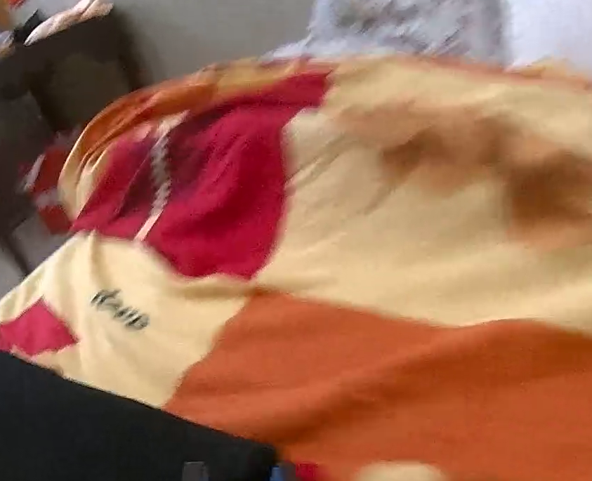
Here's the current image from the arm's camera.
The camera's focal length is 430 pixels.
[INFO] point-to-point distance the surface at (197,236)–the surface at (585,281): 9.3 inches.
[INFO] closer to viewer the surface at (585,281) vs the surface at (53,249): The surface at (585,281).
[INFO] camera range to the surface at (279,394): 7.2 inches.
